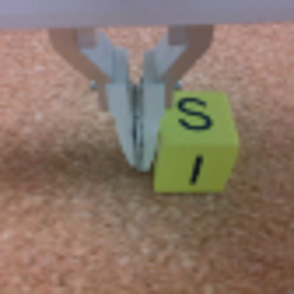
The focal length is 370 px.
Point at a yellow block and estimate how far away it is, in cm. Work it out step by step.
Location: (201, 145)
Edges: (159, 141), (236, 141)
Apparent span = 236 − 159 = 77 px
True span ≈ 3.4 cm
Depth = focal length × true span ÷ apparent span = 370 × 3.4 ÷ 77 = 16.3 cm
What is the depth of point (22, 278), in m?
0.148
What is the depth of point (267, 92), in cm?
22.7
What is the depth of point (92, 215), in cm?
16.7
